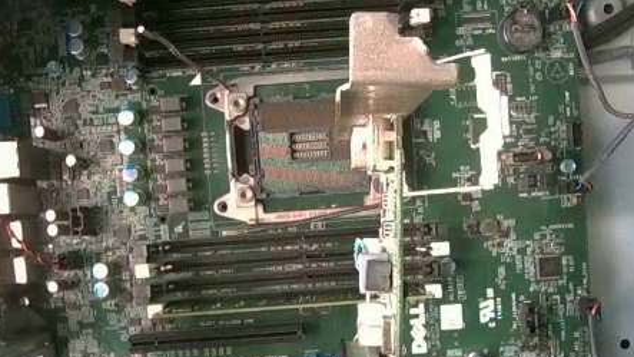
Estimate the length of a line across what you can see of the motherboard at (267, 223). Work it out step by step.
Actual span: about 28.6 cm
Edge pixels: (36, 245), (580, 195)
Span in the image = sqrt((580 - 36)^2 + (245 - 195)^2) = 546 px
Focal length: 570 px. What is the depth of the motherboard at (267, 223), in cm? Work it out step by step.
Depth = focal length * actual span / span in the image = 570 * 28.6 / 546 = 29.9 cm
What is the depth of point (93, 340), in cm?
29.8
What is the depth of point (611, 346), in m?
0.316
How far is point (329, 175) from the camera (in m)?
0.292
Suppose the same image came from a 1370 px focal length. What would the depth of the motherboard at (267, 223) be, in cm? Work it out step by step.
Depth = focal length * actual span / span in the image = 1370 * 28.6 / 546 = 71.8 cm
